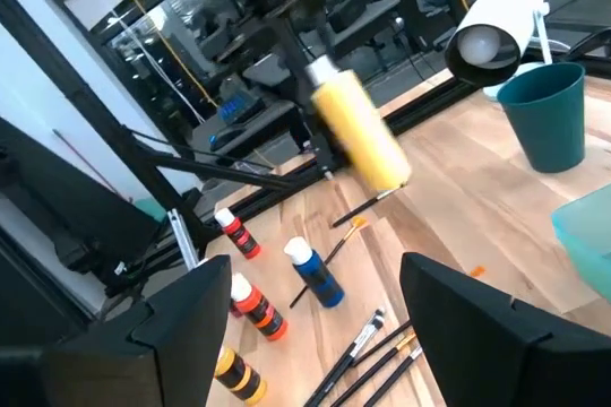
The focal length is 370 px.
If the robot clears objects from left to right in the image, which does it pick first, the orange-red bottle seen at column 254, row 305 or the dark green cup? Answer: the orange-red bottle
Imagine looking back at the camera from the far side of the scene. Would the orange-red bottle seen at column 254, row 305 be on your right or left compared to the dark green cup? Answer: right
